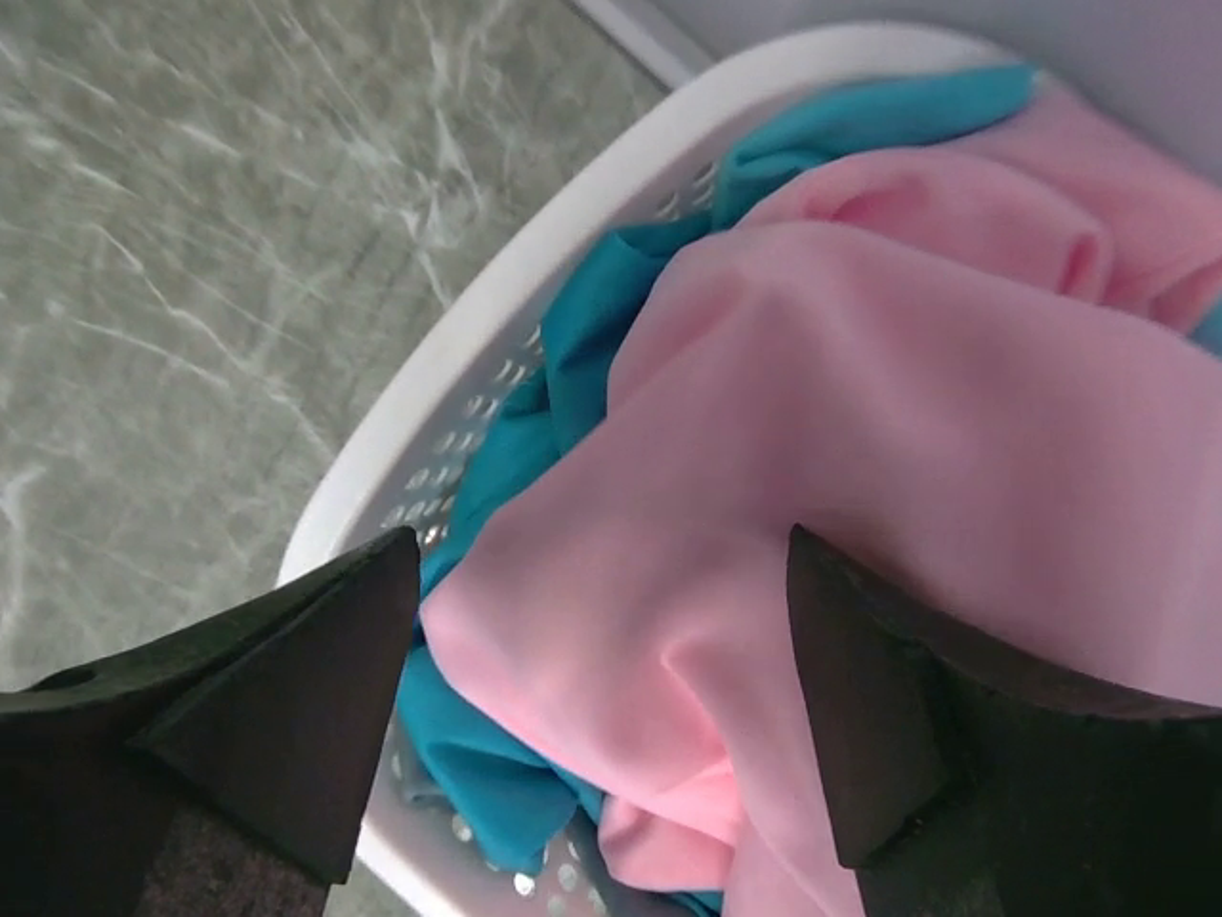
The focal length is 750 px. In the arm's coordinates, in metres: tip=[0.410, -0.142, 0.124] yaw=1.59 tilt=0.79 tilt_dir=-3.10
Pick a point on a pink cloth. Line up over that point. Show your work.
Pink cloth: pixel (888, 367)
Where the gripper would land: (599, 547)
Offset right in the image ~ 0.048 m
Offset up in the image ~ 0.035 m
Image right, in the arm's axes = (cos(yaw), sin(yaw)) = (cos(1.59), sin(1.59)) = (-0.019, 1.000)
Image up, in the arm's axes = (-sin(yaw), cos(yaw)) = (-1.000, -0.019)
Move = offset right * image right + offset up * image up = 0.048 * (-0.019, 1.000) + 0.035 * (-1.000, -0.019) = (-0.036, 0.047) m
New position = tip + move = (0.410, -0.142) + (-0.036, 0.047) = (0.374, -0.095) m
Distance to move = sqrt((-0.036)**2 + 0.047**2) = 0.059 m
Already lined up (within 0.02 m)? 0.059 >= 0.02, so no
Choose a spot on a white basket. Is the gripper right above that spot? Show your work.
White basket: pixel (401, 463)
Where the gripper would land: (599, 547)
Offset right in the image ~ -0.048 m
Offset up in the image ~ 0.015 m
Image right, in the arm's axes = (cos(yaw), sin(yaw)) = (cos(1.59), sin(1.59)) = (-0.019, 1.000)
Image up, in the arm's axes = (-sin(yaw), cos(yaw)) = (-1.000, -0.019)
Move = offset right * image right + offset up * image up = -0.048 * (-0.019, 1.000) + 0.015 * (-1.000, -0.019) = (-0.014, -0.048) m
New position = tip + move = (0.410, -0.142) + (-0.014, -0.048) = (0.396, -0.190) m
Distance to move = sqrt((-0.014)**2 + (-0.048)**2) = 0.050 m
Lined up (within 0.02 m)? 0.050 >= 0.02, so no
